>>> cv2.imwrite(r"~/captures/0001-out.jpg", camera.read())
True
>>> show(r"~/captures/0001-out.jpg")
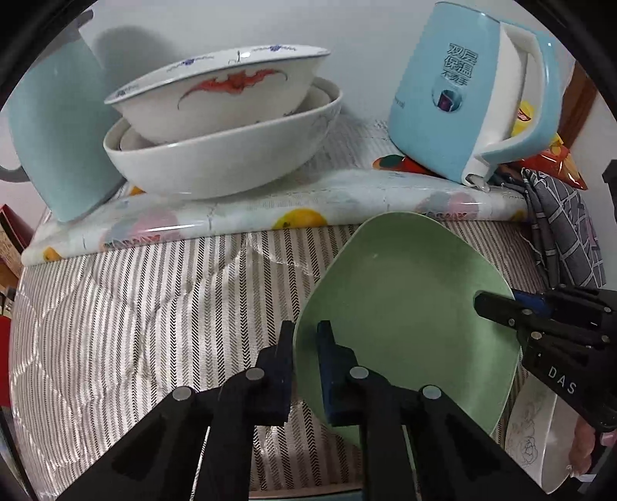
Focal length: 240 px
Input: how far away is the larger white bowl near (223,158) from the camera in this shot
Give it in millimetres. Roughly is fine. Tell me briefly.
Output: About 108 millimeters from the camera.
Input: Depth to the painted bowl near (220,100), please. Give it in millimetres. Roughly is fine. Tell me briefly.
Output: 96 millimeters.
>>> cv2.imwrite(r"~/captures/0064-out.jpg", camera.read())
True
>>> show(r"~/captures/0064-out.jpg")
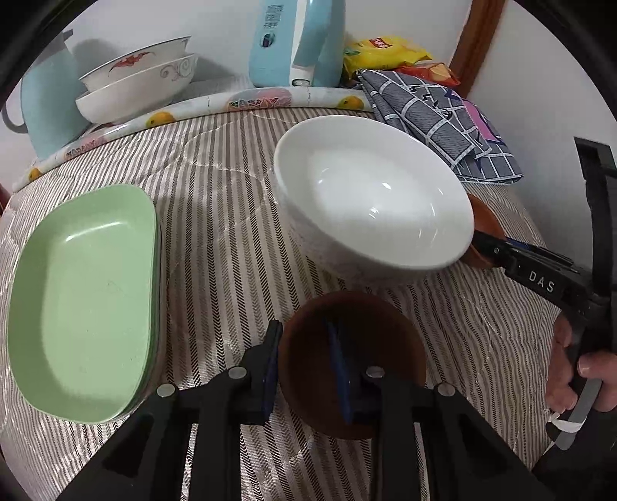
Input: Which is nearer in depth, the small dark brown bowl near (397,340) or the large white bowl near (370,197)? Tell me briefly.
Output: Closer: the small dark brown bowl
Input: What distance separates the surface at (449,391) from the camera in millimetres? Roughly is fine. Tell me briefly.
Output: About 61 millimeters.
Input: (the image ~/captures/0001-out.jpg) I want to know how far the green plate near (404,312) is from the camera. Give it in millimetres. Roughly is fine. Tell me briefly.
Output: Maybe 142 millimeters.
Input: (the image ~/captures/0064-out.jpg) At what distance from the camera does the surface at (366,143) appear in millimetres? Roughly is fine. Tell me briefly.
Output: 151 millimeters from the camera.
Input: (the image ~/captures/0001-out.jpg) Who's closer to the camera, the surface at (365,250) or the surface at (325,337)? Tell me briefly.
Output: The surface at (325,337).
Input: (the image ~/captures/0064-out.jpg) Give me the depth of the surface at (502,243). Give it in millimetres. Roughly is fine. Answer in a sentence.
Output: I'd estimate 133 millimeters.
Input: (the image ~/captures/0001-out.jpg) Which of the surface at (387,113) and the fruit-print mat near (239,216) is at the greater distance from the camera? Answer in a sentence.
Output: The surface at (387,113) is the farther one.
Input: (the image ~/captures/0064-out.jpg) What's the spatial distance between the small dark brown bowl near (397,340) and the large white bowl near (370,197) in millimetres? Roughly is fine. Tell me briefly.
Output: Straight line: 105 millimeters.
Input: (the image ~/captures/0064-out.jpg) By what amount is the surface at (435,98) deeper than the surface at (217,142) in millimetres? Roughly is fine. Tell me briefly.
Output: Something like 36 millimeters.
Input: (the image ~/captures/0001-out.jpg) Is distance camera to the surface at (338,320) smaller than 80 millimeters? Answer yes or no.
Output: no
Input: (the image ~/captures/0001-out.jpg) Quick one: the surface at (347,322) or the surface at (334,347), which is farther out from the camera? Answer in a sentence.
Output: The surface at (347,322) is farther.
